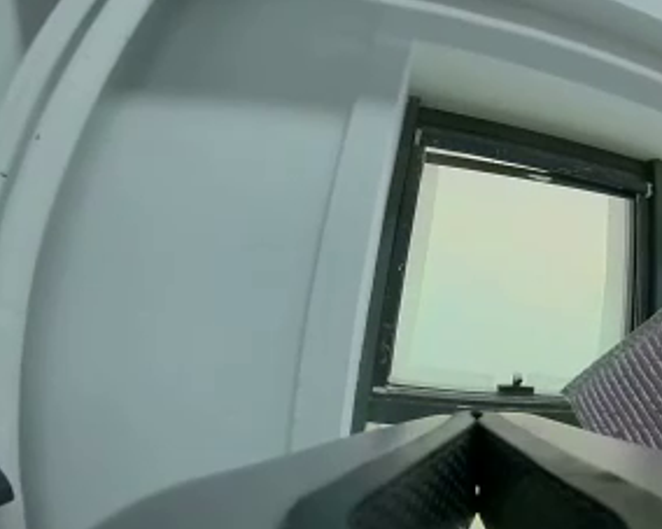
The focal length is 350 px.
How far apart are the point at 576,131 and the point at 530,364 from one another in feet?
2.56

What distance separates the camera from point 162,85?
2.871 feet

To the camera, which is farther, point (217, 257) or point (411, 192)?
point (411, 192)

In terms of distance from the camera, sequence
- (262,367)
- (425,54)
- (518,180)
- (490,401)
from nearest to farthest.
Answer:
(262,367)
(425,54)
(490,401)
(518,180)

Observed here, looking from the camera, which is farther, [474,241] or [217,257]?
[474,241]

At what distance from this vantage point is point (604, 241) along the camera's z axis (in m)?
0.93

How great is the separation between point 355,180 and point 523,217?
0.62 metres

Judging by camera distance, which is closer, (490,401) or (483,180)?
(490,401)

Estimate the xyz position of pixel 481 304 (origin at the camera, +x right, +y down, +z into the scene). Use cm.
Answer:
(44.2, 12.6, 99.0)

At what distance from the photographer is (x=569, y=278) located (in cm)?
94.1

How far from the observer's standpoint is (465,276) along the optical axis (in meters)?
1.01

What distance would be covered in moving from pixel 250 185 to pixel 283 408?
456 millimetres

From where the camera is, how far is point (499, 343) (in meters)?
0.96

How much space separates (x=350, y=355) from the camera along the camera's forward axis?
0.68m

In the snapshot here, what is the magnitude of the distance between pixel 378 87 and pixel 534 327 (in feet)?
2.71

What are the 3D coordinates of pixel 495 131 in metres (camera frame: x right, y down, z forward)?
(0.496, -0.431, 0.979)

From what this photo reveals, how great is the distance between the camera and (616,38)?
0.67m

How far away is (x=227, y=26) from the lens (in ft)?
2.87

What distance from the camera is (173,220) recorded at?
80.1 cm

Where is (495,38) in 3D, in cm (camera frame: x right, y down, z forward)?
(37.6, -59.0, 72.7)

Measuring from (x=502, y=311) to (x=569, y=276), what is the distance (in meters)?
0.27

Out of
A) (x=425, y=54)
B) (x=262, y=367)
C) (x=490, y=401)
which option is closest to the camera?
(x=262, y=367)

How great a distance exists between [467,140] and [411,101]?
0.21 meters
